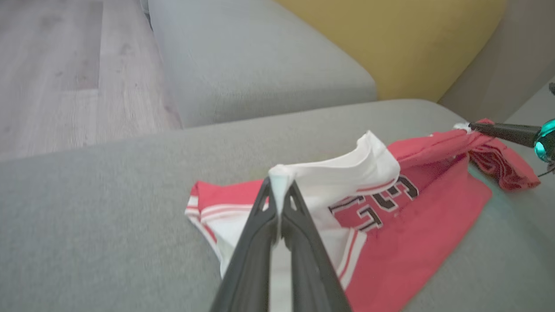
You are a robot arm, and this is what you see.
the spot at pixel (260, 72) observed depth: 20 inches.
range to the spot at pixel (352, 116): 17 inches.
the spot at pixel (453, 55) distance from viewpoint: 25 inches.
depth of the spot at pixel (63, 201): 8 inches.
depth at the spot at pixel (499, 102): 28 inches.
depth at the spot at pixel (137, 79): 39 inches.
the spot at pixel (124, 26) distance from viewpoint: 52 inches.
